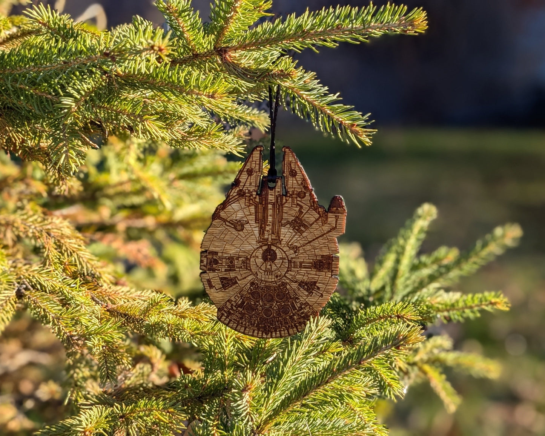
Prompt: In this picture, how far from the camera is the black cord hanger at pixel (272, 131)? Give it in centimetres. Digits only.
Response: 33.5

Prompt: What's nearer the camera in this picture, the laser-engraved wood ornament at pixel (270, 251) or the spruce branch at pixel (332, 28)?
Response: spruce branch

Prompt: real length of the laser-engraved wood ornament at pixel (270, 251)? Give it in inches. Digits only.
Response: 3.6

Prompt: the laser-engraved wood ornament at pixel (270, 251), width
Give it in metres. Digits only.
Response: 0.066

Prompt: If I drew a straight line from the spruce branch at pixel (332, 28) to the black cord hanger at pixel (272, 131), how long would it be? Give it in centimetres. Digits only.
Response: 6.6

